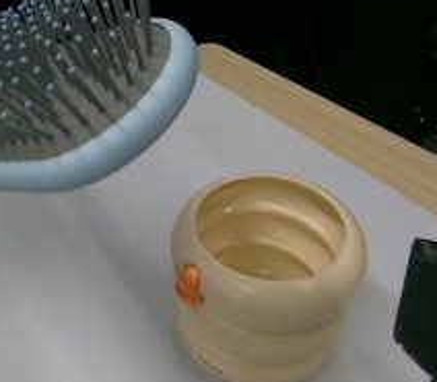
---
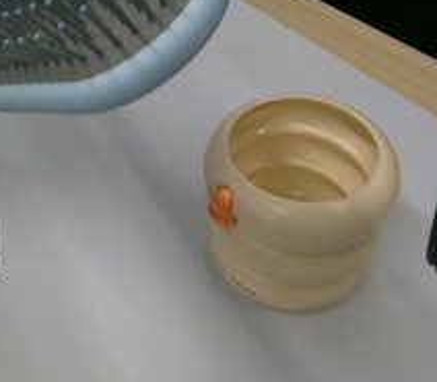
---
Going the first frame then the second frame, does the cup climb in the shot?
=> yes
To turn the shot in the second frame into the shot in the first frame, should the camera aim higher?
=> yes
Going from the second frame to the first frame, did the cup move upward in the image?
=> no
